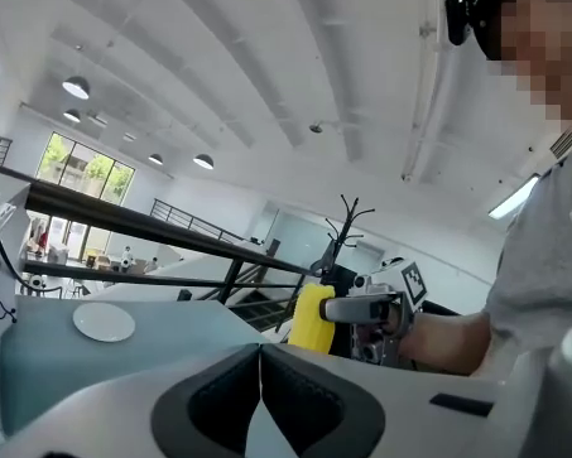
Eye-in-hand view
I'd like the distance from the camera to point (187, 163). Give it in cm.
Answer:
636.1 cm
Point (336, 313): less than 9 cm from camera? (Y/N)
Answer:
N
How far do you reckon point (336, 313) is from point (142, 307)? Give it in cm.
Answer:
57.5 cm
